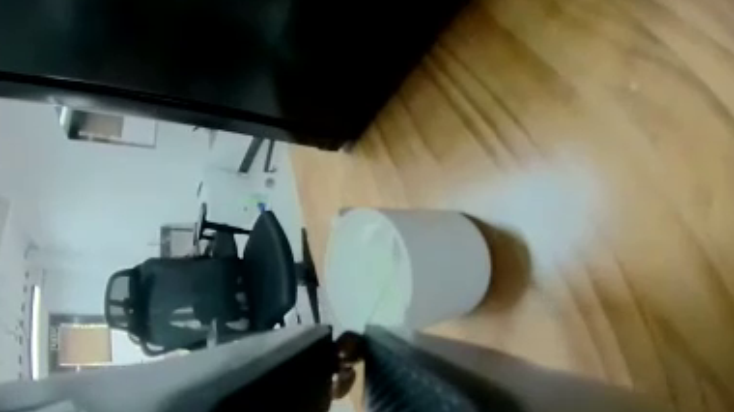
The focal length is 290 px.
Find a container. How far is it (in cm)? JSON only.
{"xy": [420, 265], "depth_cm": 14.7}
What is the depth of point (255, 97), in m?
0.251
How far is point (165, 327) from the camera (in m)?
1.208
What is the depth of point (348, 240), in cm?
18.7
